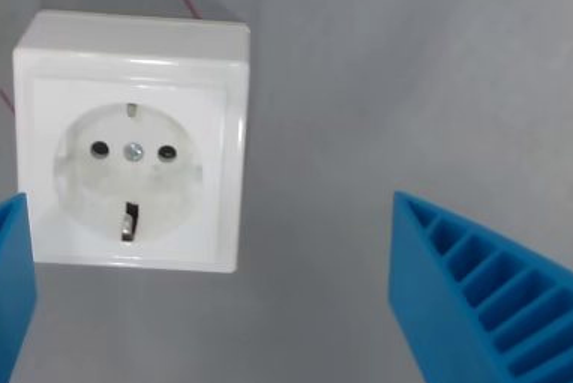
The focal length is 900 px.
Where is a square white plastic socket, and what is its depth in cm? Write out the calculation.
Location: (131, 102)
Opposite edges: (119, 265), (134, 17)
Size in pixels = √((134 − 119)² + (265 − 17)²) = 248 px
Real size ≈ 7.1 cm
Distance from the camera = focal length × real size / size in pixels = 900 × 7.1 / 248 = 25.8 cm
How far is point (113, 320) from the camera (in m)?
0.32
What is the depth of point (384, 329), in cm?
31.8
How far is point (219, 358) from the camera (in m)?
0.32
